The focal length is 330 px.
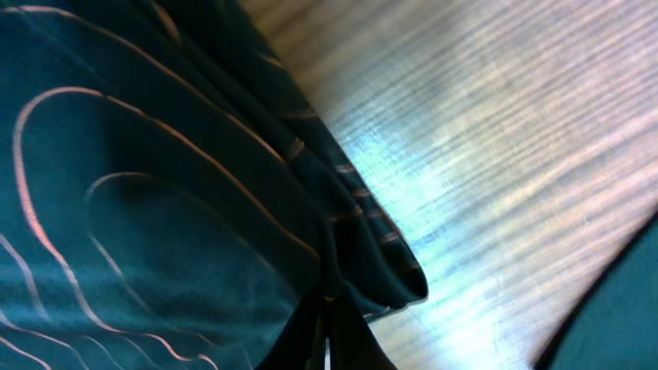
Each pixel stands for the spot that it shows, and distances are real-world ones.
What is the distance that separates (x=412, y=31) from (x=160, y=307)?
101 millimetres

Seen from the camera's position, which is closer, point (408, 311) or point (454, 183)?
point (454, 183)

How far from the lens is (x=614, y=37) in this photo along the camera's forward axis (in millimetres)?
79

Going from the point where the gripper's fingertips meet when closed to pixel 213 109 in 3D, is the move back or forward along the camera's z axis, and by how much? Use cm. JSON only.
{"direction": "back", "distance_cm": 2.1}

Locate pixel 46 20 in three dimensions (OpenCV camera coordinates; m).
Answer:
(-0.051, -0.030, 0.061)

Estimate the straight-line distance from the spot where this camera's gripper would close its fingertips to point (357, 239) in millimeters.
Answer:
21

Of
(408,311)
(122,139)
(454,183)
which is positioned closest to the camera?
(122,139)

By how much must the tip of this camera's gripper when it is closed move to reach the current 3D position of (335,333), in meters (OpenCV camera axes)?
(0.002, -0.005, -0.029)

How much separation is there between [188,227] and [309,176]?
35 millimetres

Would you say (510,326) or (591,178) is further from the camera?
(510,326)

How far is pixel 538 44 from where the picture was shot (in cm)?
7.7

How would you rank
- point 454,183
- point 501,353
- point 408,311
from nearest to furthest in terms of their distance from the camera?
1. point 454,183
2. point 408,311
3. point 501,353

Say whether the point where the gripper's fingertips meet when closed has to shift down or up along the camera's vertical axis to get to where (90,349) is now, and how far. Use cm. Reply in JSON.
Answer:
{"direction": "down", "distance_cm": 1.9}

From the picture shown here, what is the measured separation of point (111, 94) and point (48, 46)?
0.01m

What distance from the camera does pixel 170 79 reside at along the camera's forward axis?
0.07 m

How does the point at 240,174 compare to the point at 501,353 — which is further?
the point at 501,353

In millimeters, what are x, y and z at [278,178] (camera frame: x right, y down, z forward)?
(-12, -1, 84)

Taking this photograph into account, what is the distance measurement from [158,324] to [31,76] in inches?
2.95

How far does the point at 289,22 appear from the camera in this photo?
67 millimetres

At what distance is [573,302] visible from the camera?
135mm

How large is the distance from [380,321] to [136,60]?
0.358 feet

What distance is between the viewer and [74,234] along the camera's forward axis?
84 millimetres

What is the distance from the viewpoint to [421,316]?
0.404 ft

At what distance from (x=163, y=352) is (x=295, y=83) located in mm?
100

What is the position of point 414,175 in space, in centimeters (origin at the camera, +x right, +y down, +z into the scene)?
(2.4, -0.2, 9.0)

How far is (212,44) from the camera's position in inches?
2.66

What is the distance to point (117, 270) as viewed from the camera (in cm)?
9.1
